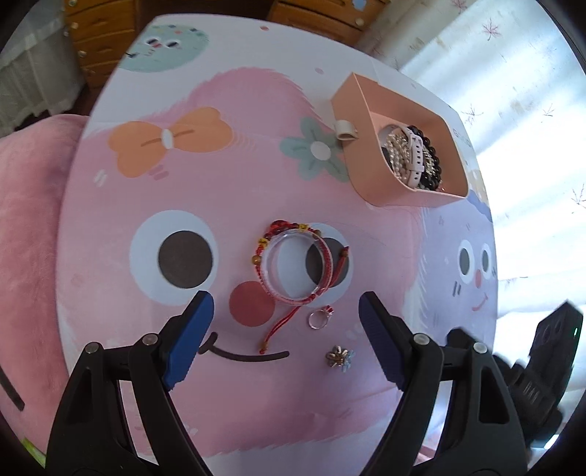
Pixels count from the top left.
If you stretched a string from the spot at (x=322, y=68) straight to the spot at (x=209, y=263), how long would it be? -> ~10.7 in
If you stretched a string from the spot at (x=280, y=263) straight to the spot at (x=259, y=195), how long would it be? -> ~2.2 in
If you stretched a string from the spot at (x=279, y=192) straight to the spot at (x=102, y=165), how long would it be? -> ~6.2 in
